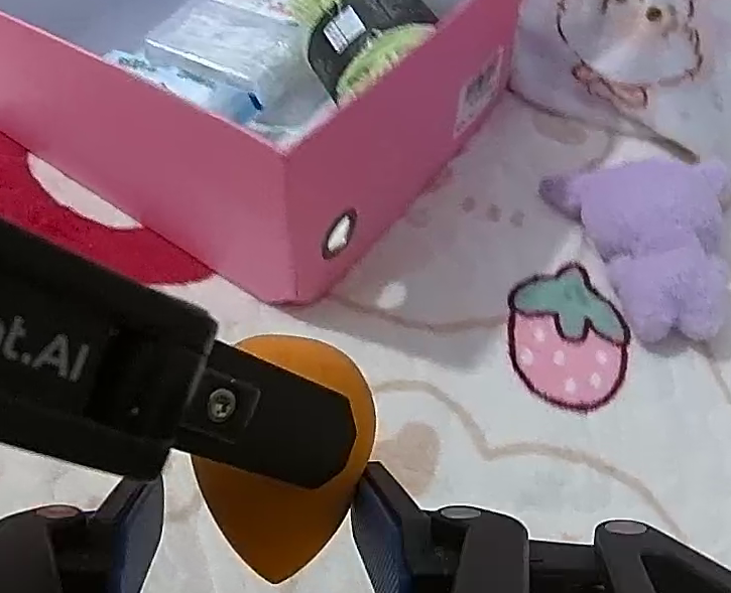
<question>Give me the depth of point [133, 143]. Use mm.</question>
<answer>Around 319 mm.</answer>
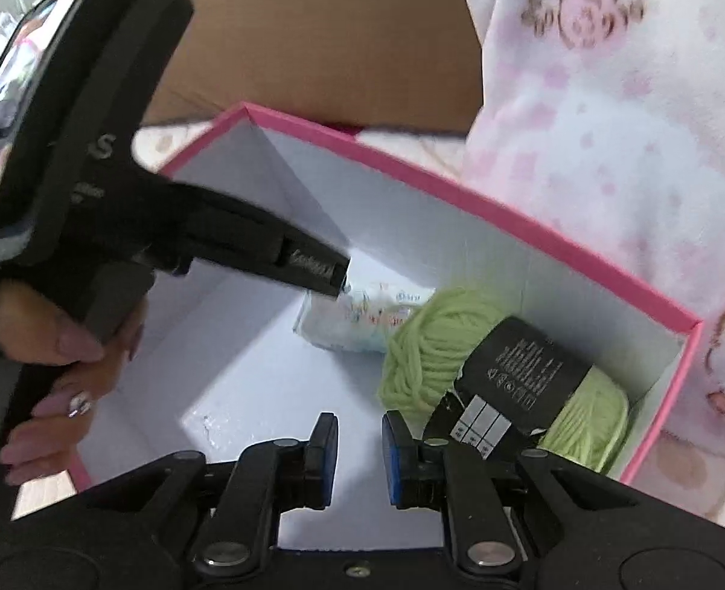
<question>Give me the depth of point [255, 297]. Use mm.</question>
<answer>Around 319 mm.</answer>
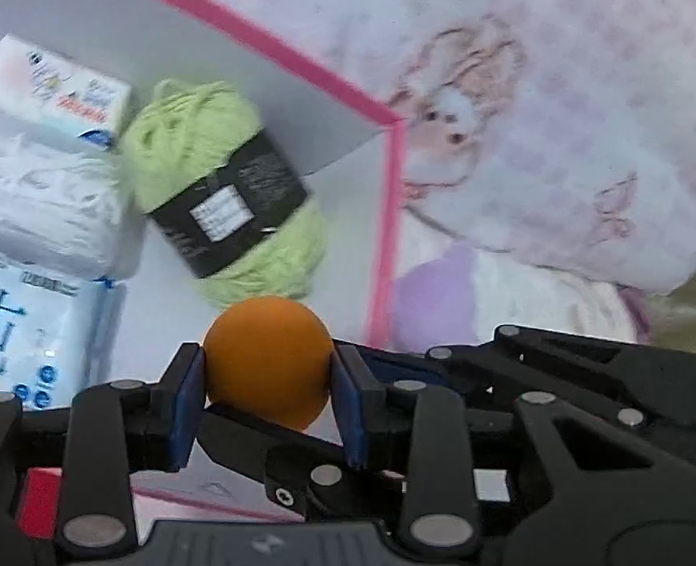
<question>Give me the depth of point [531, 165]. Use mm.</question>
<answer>Around 420 mm.</answer>
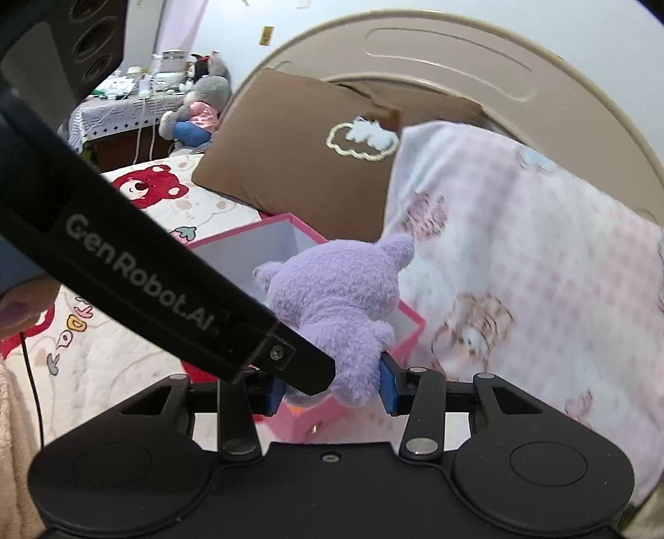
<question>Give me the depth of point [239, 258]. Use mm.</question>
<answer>Around 477 mm.</answer>
